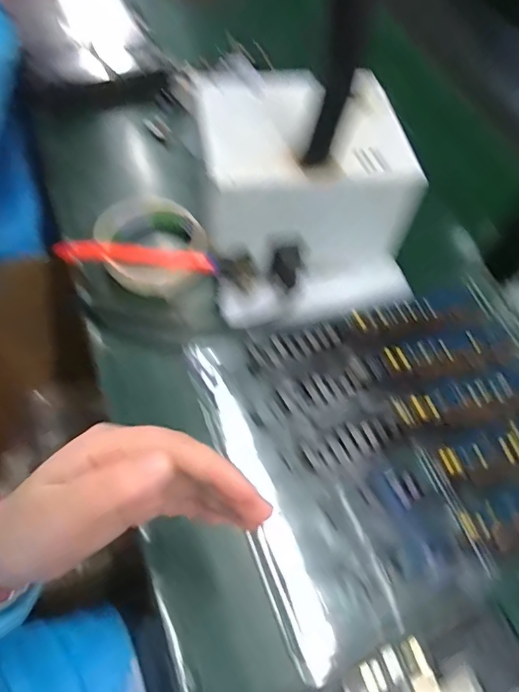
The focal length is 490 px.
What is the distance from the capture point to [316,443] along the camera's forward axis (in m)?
0.345

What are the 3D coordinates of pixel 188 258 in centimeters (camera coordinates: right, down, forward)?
(-5.8, -7.1, 40.1)

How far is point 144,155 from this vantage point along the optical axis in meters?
0.586

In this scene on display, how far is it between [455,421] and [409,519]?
0.082 m

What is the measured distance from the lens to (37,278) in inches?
27.14

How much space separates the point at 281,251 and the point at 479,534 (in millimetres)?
247

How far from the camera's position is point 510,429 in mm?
364

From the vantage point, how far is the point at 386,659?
27.2 centimetres

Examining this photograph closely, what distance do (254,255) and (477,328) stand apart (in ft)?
0.625

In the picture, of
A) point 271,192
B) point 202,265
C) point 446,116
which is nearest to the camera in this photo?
point 271,192

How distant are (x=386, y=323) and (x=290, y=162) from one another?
0.146 metres

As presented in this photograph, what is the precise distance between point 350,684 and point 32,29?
0.604 meters

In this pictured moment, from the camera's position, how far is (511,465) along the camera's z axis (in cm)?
35.2

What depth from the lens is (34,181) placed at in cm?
56.0

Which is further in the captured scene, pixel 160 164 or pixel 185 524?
pixel 160 164

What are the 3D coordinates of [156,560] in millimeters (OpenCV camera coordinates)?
(-68, 142, 328)

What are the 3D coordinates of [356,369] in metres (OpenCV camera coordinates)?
(0.073, 0.018, 0.371)

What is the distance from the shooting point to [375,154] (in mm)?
356

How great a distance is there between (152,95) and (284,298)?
322 millimetres

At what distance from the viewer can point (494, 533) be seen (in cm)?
32.4

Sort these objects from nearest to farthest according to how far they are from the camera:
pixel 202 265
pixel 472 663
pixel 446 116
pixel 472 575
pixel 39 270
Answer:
pixel 472 663 → pixel 472 575 → pixel 202 265 → pixel 446 116 → pixel 39 270

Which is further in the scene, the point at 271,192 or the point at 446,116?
the point at 446,116

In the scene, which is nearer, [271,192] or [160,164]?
[271,192]
